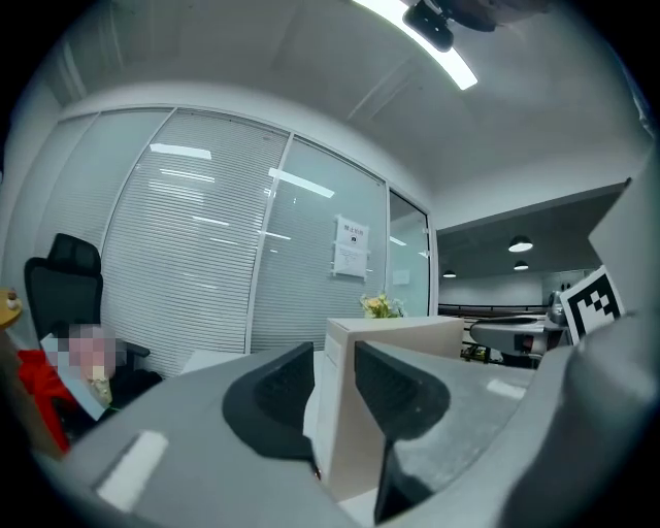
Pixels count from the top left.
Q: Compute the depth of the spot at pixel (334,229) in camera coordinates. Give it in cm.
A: 116.4
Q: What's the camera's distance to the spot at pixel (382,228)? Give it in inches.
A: 55.7
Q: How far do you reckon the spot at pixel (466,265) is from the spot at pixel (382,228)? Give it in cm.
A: 482.2
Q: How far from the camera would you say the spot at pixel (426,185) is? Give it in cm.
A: 198.6
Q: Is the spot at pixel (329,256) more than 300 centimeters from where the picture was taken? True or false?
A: false
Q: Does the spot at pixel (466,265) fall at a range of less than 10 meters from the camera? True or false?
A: true
